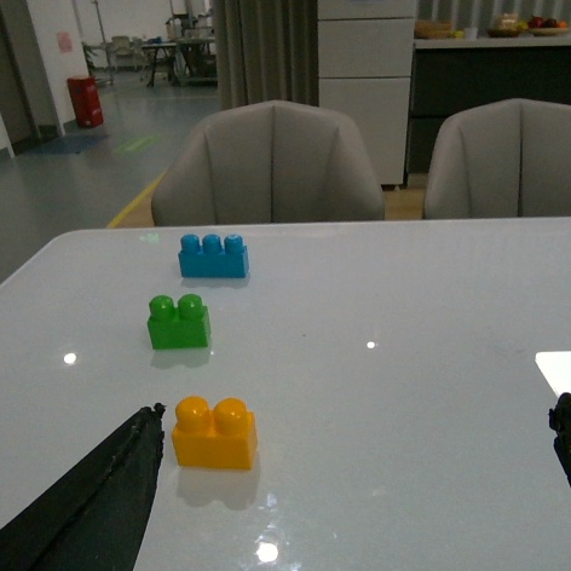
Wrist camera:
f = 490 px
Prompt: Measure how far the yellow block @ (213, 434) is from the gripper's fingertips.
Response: Around 12.2 in

